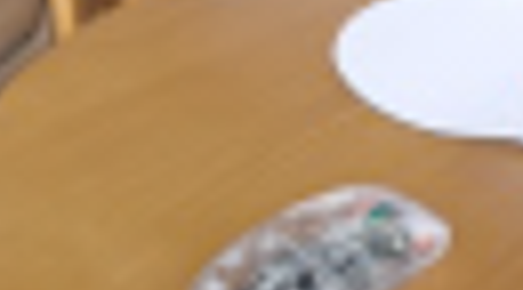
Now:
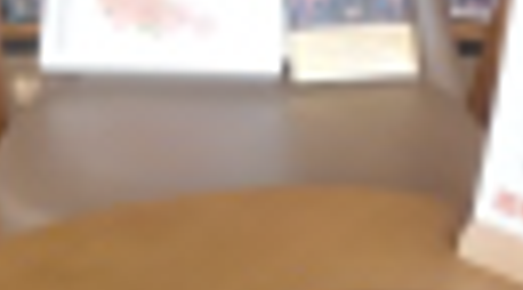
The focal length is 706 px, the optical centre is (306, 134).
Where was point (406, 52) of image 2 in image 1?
out of view
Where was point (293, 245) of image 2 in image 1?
out of view
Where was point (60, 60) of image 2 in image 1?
out of view
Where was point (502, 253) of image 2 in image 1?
out of view
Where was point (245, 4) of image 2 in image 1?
out of view
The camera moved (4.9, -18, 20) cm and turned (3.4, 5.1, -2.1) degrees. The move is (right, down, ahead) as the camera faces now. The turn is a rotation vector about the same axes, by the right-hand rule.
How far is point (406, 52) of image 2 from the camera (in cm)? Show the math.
Match in image 1: out of view, so can't triangulate
Depth ≈ 86.2 cm
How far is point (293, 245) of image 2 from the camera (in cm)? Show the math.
Match in image 1: out of view, so can't triangulate
Depth ≈ 42.9 cm
